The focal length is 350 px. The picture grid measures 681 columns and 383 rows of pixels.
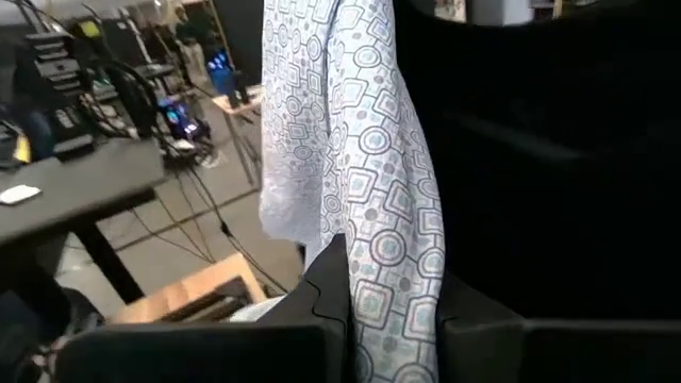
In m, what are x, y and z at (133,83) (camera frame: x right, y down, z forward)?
(-0.670, -0.357, 1.128)

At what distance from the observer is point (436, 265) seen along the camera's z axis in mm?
76

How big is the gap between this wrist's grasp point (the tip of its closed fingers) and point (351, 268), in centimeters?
3.4

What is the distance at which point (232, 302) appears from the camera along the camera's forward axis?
70.7 centimetres

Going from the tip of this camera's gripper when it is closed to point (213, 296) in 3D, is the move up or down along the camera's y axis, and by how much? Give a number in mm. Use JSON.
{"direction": "down", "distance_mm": 206}

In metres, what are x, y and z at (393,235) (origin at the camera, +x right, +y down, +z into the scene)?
(0.013, 0.010, 0.078)

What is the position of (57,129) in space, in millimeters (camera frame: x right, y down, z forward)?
(-906, -203, 1108)

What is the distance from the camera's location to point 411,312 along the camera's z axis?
6.9 cm

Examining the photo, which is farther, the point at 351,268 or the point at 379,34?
the point at 379,34

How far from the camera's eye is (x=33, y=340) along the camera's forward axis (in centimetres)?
57.1

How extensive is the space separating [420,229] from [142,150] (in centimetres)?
121.1

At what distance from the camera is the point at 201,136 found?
147.68 inches

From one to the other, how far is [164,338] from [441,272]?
55 millimetres

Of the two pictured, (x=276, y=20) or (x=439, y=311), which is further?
(x=276, y=20)

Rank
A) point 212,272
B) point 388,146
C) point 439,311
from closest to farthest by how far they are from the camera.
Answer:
point 439,311
point 388,146
point 212,272

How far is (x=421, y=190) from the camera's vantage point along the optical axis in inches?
3.65

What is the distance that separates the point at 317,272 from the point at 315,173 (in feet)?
0.291

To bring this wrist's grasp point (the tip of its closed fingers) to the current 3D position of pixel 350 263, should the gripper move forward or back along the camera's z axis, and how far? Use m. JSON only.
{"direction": "back", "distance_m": 0.033}

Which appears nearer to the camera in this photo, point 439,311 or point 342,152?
point 439,311

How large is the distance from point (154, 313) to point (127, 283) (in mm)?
833

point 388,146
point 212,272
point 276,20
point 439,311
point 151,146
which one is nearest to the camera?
point 439,311

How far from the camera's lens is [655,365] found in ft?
0.118

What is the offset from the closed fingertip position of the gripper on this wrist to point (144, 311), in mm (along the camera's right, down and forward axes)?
(-429, 241, 633)

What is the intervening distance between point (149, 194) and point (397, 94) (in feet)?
3.055

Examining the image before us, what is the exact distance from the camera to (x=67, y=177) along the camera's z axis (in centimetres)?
102.5

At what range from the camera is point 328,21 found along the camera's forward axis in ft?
0.398

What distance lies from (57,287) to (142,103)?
0.621 meters
